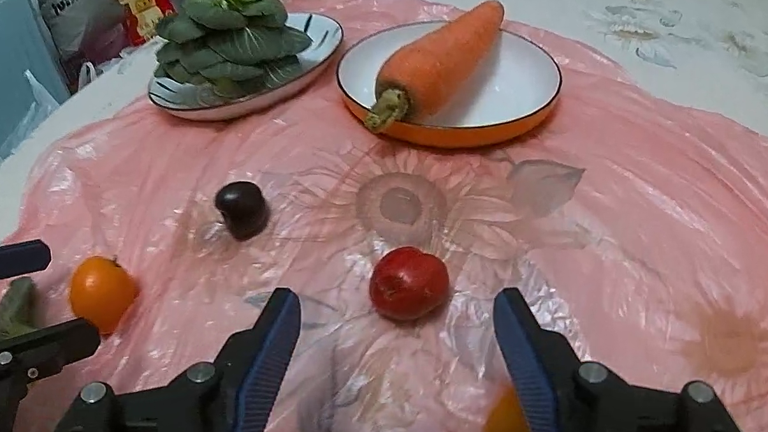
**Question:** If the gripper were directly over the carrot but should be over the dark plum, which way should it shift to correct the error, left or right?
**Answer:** Left.

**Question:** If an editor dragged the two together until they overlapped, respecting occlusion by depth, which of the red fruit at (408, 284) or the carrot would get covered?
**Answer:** The carrot.

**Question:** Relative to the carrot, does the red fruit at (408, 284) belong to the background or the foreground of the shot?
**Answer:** The foreground.

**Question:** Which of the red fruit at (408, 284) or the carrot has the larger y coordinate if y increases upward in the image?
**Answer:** The carrot.

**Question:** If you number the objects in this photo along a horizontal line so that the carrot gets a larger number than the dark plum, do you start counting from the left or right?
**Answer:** Left.

